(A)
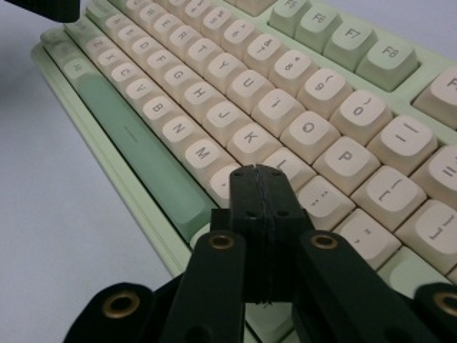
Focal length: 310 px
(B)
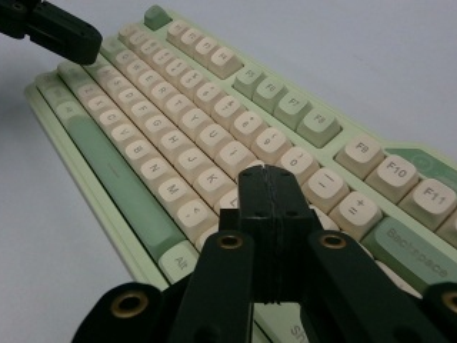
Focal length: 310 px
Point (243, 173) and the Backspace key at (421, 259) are 3 in apart.
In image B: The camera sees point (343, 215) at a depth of 5 in.
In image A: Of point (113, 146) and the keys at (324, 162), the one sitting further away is point (113, 146).
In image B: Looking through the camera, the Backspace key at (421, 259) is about 5 in away.
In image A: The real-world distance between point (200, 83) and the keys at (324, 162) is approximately 3 in.
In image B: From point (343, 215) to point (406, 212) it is 1 in.
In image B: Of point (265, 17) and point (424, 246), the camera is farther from point (265, 17).
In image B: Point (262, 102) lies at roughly 7 in from the camera.
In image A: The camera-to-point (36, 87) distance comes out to 9 in.
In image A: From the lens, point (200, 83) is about 6 in away.
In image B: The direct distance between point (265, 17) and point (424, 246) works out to 10 in.
